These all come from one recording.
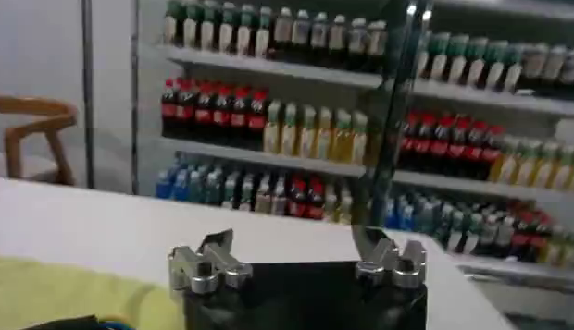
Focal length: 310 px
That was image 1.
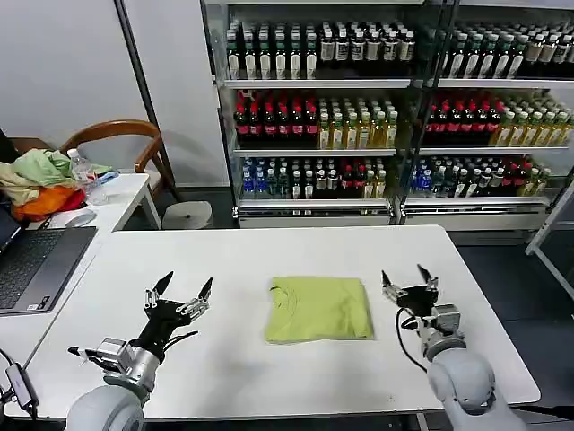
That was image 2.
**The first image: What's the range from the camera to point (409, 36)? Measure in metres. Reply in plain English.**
1.04 metres or so.

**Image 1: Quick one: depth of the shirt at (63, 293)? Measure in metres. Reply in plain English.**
That's 0.31 metres.

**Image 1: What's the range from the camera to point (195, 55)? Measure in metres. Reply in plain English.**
Approximately 1.22 metres.

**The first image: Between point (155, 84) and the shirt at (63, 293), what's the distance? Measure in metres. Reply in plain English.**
Looks like 1.68 metres.

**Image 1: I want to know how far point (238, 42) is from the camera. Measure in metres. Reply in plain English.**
It's roughly 1.21 metres from the lens.

